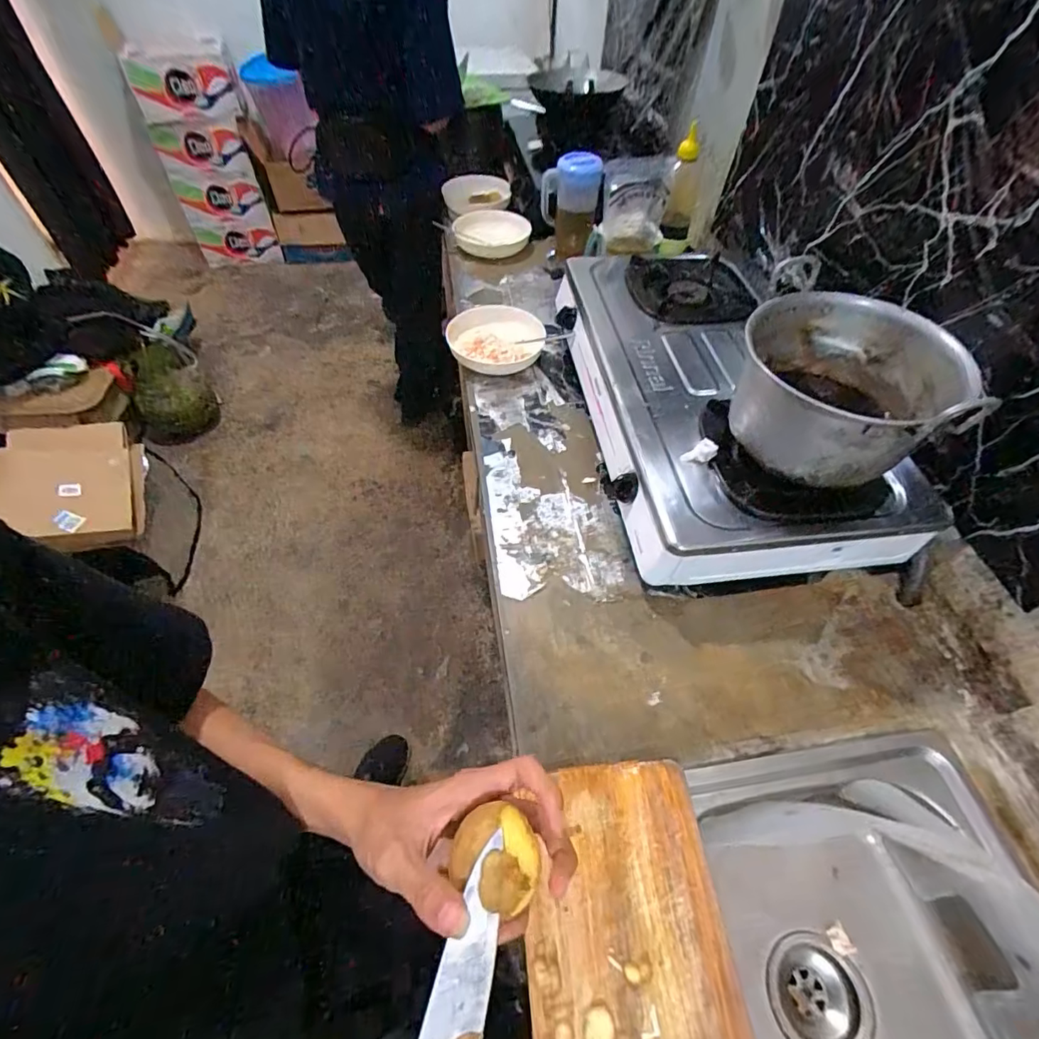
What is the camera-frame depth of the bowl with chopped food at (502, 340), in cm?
98.3
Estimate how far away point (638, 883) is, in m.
0.443
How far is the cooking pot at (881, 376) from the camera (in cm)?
60.0
